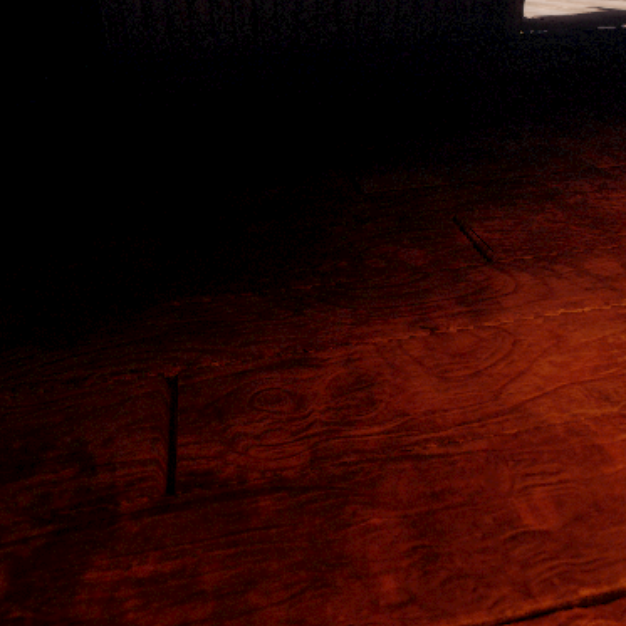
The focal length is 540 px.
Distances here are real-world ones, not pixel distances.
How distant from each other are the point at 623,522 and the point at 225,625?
20.3 inches

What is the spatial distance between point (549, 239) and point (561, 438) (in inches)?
25.9

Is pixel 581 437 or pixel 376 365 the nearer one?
pixel 581 437

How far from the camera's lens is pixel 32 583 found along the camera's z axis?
71 cm

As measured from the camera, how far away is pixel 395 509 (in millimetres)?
779

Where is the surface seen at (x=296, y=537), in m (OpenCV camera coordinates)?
(-0.02, 0.28, 0.75)

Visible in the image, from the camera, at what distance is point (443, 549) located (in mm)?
733

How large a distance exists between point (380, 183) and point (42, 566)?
52.4 inches

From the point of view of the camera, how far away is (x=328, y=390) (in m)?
0.96

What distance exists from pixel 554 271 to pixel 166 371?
0.88 m

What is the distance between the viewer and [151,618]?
68 cm

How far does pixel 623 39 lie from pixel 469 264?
3.62 meters

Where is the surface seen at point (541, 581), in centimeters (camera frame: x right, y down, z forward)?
(27, 31, 70)

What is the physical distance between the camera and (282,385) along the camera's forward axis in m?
0.97

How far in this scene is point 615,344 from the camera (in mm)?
1031

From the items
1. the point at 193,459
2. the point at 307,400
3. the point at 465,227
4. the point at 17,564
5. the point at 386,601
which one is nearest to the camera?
the point at 386,601

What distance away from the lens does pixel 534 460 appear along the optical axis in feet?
2.74

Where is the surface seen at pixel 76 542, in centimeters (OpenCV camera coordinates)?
(-31, 29, 75)

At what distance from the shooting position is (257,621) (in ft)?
2.21

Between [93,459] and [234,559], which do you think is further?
[93,459]

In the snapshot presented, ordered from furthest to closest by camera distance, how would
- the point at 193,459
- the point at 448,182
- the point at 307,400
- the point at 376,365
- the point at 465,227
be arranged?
the point at 448,182 → the point at 465,227 → the point at 376,365 → the point at 307,400 → the point at 193,459

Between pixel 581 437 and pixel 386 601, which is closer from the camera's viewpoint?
pixel 386 601

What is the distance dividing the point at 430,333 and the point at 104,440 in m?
0.61
